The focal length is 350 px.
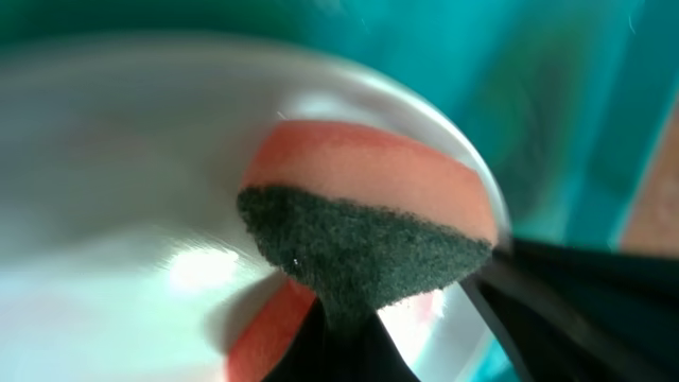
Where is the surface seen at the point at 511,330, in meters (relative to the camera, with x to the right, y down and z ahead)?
(0.053, 0.043, 0.106)

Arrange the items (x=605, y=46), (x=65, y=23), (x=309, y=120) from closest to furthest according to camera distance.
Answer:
(x=65, y=23), (x=309, y=120), (x=605, y=46)

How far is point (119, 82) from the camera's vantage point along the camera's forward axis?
0.226 ft

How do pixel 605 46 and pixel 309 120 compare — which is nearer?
pixel 309 120

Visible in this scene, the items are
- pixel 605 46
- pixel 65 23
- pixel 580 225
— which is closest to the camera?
pixel 65 23

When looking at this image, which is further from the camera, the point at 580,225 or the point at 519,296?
the point at 580,225

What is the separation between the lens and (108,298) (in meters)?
0.089

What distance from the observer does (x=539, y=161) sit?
0.133 m

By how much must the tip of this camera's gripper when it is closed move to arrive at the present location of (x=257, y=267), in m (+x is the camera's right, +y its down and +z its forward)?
(-0.024, -0.011, 0.006)

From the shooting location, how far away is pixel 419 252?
82mm

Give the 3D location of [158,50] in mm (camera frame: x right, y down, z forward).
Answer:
(-37, -29, 70)

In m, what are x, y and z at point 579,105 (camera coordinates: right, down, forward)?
(0.088, -0.032, 0.126)

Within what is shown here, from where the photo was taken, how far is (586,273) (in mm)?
93

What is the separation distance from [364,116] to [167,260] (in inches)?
2.58

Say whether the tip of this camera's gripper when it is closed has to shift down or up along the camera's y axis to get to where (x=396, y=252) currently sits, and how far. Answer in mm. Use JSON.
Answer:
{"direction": "up", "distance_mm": 20}

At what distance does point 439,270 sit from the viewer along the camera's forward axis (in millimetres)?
86

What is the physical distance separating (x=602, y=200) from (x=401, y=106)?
0.124 metres

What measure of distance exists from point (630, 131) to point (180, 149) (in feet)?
0.565

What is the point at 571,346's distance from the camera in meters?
0.092

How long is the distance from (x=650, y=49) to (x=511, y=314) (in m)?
0.111

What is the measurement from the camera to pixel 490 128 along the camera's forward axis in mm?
116

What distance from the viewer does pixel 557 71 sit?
115 mm

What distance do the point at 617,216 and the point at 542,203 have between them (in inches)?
2.34

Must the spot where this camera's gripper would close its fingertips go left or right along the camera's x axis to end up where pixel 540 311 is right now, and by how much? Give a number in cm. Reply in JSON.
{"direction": "right", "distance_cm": 5.6}

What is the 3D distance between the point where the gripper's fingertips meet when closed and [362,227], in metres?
0.032

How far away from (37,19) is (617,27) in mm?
161

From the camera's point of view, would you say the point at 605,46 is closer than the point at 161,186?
No
